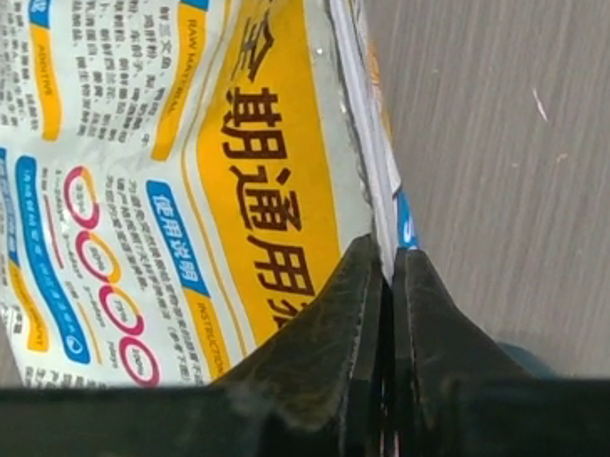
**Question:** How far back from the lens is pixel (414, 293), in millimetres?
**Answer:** 112 millimetres

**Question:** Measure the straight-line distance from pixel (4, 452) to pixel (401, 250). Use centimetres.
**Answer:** 10.6 centimetres

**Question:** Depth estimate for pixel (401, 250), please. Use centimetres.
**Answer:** 13.6 centimetres

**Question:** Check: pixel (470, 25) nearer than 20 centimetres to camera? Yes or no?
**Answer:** no

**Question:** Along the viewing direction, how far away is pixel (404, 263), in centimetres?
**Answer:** 12.8 centimetres

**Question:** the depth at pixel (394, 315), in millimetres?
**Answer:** 108 millimetres

